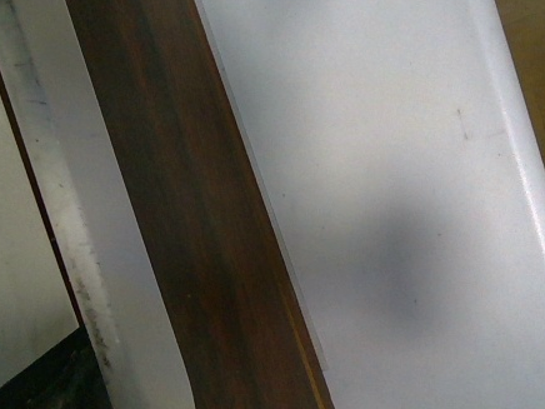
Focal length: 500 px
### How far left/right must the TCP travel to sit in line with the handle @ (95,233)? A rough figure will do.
It's 4 centimetres left.

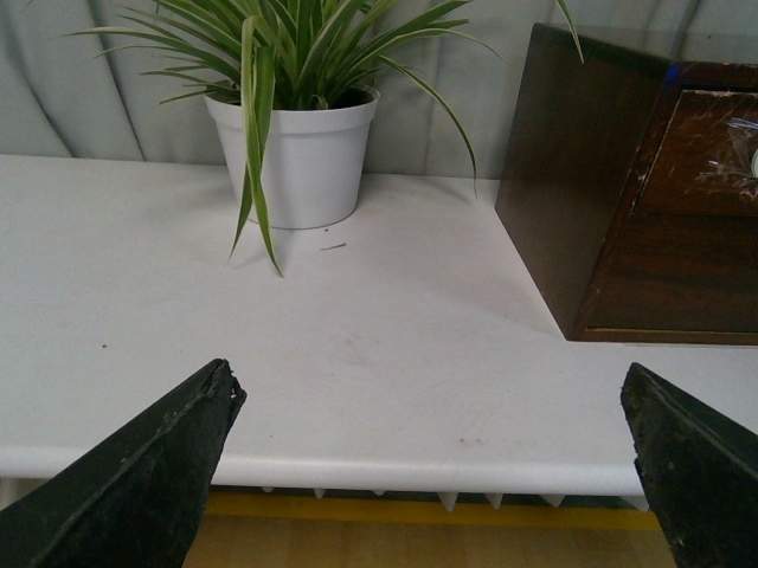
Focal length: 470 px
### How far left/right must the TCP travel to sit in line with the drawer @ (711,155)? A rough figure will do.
It's 21 centimetres right.

